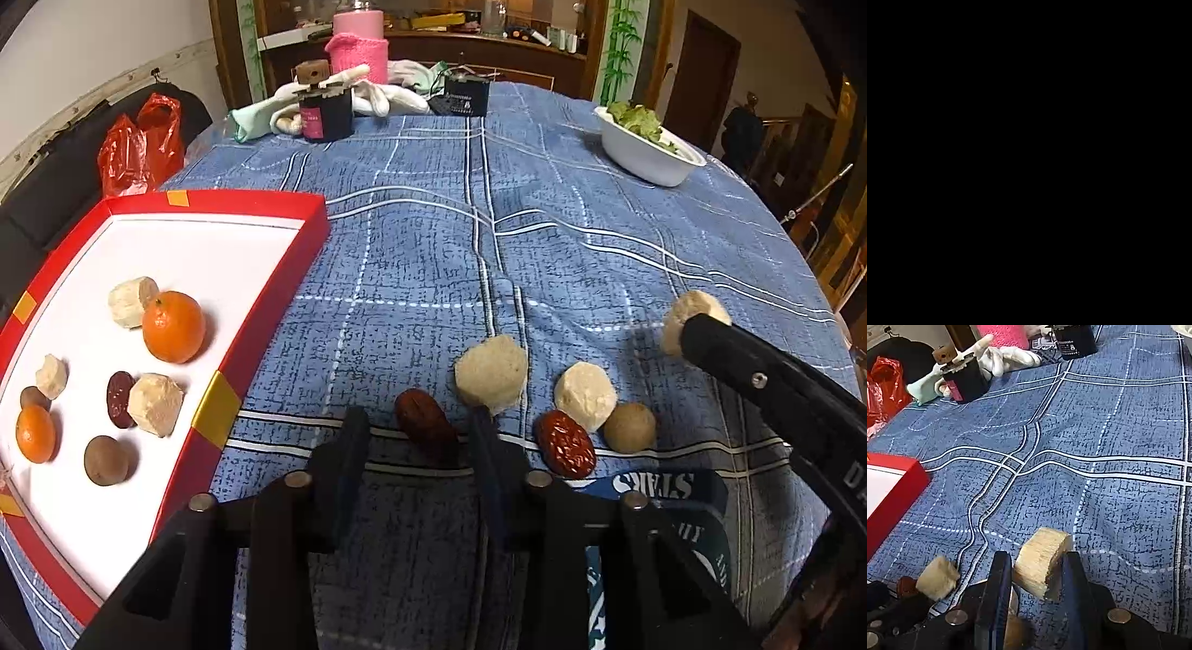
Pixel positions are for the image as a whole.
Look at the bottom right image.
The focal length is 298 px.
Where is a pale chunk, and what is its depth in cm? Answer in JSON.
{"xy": [1044, 567], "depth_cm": 11.1}
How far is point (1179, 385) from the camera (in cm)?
27.3
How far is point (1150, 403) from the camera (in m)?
0.267
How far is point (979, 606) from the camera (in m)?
0.082
